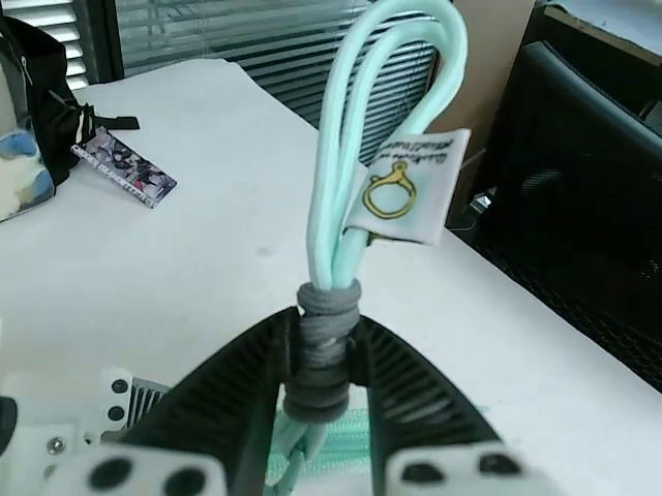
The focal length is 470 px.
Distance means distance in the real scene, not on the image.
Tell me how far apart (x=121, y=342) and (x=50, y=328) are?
0.058m

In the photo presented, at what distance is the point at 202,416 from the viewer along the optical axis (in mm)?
91

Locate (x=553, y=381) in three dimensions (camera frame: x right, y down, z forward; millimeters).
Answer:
(201, 126, 442)

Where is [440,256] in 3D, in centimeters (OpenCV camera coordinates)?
(11.2, 1.0, 52.8)

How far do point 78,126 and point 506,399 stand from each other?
48.4 cm

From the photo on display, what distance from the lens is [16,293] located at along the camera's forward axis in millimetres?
399

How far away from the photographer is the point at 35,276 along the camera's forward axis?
0.415 meters

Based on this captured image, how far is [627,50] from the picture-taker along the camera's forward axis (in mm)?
1180

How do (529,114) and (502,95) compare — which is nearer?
(529,114)

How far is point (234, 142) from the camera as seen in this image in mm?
600

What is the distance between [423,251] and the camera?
52.8 cm

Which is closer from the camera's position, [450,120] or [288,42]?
[288,42]

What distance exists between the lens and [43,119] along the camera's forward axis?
0.427 m

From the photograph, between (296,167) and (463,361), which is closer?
(463,361)

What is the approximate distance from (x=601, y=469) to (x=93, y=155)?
0.560 m

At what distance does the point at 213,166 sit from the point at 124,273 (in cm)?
18.1

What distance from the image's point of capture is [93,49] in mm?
600
